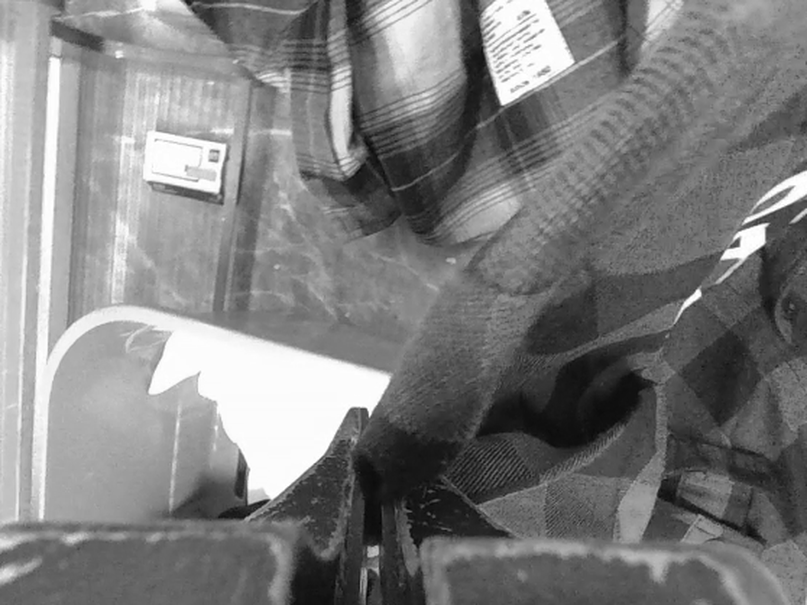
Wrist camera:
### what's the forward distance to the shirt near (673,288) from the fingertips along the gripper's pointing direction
0.033 m

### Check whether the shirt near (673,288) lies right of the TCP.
yep

